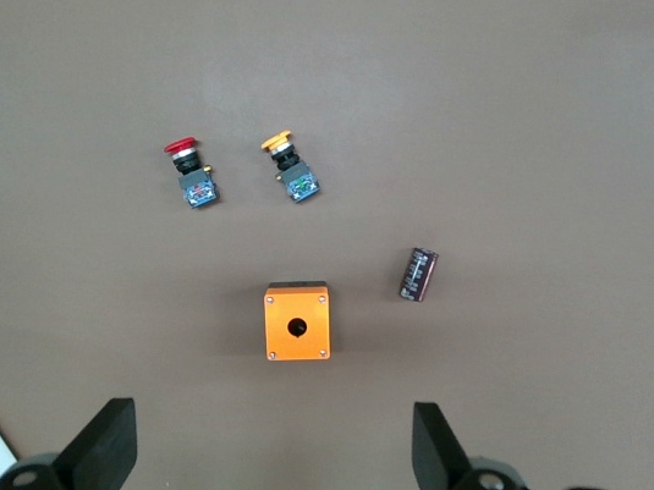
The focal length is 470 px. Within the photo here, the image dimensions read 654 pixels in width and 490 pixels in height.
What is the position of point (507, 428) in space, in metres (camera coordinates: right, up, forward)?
(0.238, -0.242, 0.631)

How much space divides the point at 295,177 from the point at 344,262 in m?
0.123

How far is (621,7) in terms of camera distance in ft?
1.822

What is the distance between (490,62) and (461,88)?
4.5 centimetres

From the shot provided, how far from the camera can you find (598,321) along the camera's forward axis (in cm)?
61.3

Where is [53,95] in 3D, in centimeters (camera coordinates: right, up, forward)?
(-32.7, 17.8, 54.8)

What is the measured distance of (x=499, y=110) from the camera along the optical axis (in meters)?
0.569

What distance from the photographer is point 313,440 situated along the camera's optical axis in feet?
2.051

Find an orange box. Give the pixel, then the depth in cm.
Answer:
[296, 323], 54.2 cm

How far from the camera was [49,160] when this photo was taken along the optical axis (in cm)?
55.9

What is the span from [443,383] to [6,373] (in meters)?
0.568

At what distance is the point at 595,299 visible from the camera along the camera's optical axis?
23.96 inches

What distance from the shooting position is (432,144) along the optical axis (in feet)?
1.877

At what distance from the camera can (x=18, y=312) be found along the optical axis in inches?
23.05

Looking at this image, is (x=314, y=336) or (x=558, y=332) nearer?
(x=314, y=336)

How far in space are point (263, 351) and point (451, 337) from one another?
0.241 meters

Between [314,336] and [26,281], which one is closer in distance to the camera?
[314,336]

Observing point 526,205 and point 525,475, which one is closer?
point 526,205
